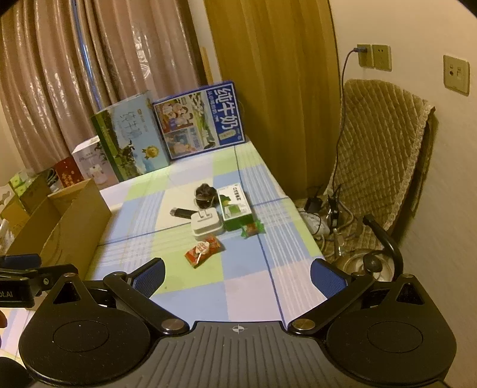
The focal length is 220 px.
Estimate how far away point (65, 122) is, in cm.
126.8
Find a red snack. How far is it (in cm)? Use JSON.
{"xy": [211, 245], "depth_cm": 40.1}
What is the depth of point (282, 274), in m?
0.337
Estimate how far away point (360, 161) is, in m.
0.742
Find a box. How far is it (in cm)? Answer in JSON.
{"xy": [199, 120], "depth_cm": 70.6}
